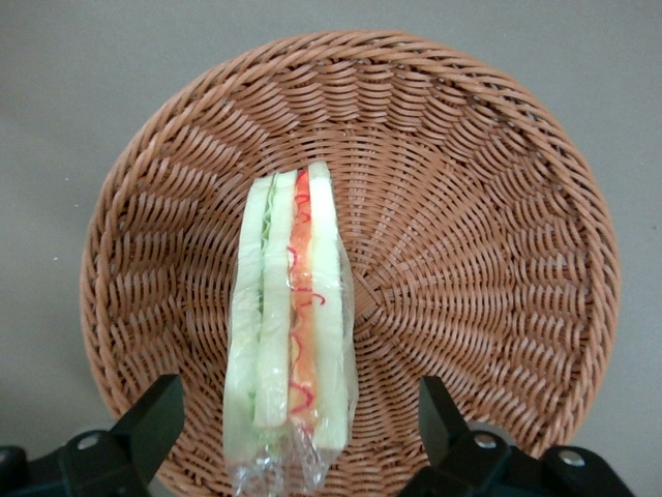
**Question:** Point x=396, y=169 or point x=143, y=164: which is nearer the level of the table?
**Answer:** It's point x=396, y=169.

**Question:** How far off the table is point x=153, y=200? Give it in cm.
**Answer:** Its height is 3.9 centimeters.

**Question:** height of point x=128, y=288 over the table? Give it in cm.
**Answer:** It's 4.1 centimeters up.

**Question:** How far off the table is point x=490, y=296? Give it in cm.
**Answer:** Its height is 1.6 centimeters.

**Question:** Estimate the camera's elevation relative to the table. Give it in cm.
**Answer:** The camera is at 26.6 centimeters.

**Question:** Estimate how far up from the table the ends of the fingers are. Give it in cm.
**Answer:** I'd estimate 11.2 centimeters.

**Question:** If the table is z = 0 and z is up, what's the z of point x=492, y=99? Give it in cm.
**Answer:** It's 6.1 centimeters up.

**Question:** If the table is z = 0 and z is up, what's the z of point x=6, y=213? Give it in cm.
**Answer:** It's 0.0 centimeters up.

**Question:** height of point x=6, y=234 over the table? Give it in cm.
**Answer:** It's 0.0 centimeters up.

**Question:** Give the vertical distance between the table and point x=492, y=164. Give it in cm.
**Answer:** It's 3.1 centimeters up.

